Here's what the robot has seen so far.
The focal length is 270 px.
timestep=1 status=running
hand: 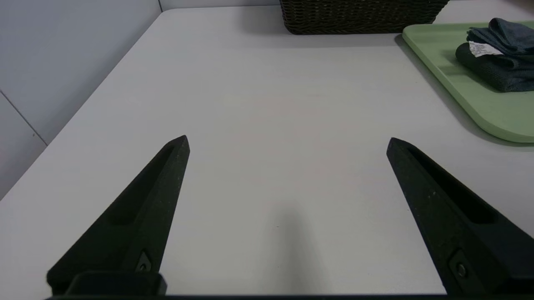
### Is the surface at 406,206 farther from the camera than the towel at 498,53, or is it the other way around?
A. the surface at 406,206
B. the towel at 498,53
B

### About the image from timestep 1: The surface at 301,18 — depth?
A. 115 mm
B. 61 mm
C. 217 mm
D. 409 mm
D

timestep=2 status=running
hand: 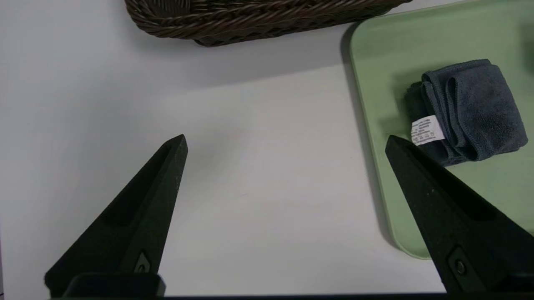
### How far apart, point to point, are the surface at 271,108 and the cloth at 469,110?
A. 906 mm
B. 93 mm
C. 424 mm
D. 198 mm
D

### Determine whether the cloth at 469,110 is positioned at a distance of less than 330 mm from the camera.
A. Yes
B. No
A

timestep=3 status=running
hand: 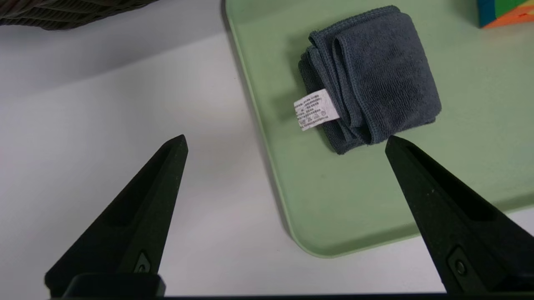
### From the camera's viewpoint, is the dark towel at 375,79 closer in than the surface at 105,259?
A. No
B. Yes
A

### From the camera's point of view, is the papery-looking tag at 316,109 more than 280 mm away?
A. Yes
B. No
B

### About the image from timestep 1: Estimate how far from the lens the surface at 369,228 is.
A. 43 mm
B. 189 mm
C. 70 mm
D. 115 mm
B

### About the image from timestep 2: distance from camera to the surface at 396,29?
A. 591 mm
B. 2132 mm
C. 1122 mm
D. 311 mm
D

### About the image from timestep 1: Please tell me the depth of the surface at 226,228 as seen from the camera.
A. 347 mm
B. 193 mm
B

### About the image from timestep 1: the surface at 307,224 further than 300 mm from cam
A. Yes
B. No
B

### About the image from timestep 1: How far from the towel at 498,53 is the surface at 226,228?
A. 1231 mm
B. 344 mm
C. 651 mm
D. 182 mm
B

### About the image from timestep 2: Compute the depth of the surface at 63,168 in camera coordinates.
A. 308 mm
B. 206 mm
A

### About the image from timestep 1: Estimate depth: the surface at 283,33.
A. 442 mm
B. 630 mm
A

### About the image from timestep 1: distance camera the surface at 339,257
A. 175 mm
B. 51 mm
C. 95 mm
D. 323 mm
A

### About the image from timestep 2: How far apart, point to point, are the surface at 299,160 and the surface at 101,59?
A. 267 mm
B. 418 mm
A

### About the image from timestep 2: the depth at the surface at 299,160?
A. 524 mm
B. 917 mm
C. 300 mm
C

